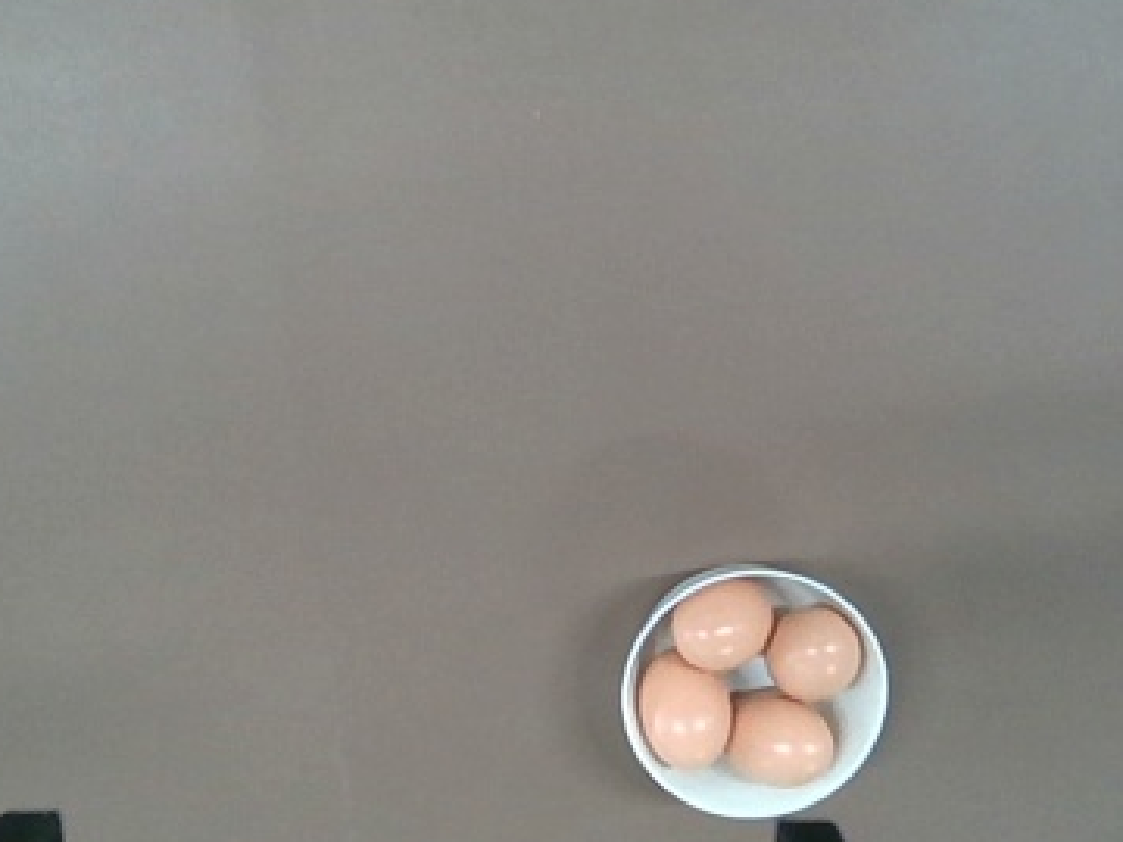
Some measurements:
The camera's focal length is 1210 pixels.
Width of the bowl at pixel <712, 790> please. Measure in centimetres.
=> About 11.9 centimetres.
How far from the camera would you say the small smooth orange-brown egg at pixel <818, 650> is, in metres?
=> About 0.527 metres.
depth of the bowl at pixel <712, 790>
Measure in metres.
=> About 0.542 metres.
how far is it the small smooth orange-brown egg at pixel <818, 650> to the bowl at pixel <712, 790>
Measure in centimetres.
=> About 8.1 centimetres.
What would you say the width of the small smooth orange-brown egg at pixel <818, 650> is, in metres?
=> About 0.042 metres.
